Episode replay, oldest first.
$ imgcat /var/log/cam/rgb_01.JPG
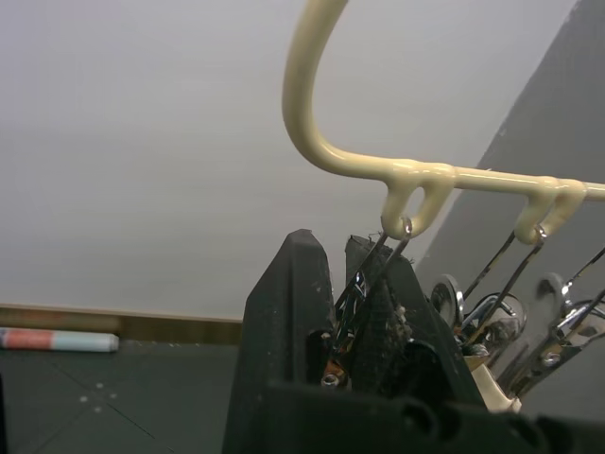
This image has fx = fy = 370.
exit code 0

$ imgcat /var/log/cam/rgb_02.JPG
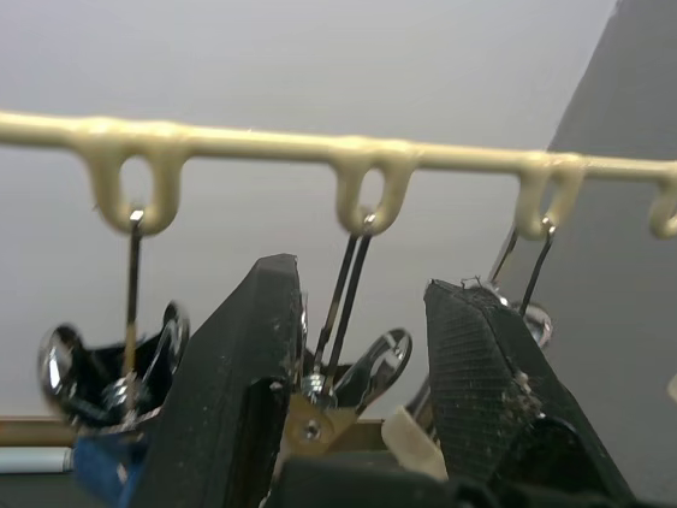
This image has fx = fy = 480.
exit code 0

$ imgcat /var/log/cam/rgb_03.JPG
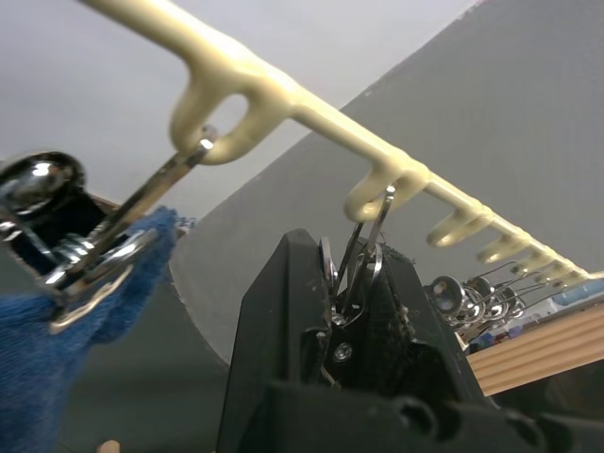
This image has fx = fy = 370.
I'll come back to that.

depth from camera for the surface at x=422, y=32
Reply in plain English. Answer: 81.4 cm or so.
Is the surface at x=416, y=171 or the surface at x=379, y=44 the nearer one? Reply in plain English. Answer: The surface at x=416, y=171 is closest.
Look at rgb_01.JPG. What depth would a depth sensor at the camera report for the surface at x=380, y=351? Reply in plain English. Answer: I'd estimate 7.0 cm.
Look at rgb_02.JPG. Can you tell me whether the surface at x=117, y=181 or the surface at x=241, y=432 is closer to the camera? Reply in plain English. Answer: The surface at x=241, y=432.
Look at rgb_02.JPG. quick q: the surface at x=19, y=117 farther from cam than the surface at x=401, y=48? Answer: no
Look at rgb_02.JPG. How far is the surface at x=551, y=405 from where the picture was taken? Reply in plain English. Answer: Roughly 6.3 cm.
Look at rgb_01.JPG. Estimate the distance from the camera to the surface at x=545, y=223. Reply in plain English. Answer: Maybe 11.5 cm.
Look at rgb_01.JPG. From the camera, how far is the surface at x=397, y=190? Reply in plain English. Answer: Roughly 8.3 cm.
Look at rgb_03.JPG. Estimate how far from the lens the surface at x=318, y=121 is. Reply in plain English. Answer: Estimated at 8.1 cm.
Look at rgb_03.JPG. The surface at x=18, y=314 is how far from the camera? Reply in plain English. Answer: Somewhere near 8.1 cm.
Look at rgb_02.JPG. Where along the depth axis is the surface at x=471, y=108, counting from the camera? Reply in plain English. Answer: 70.1 cm or so.
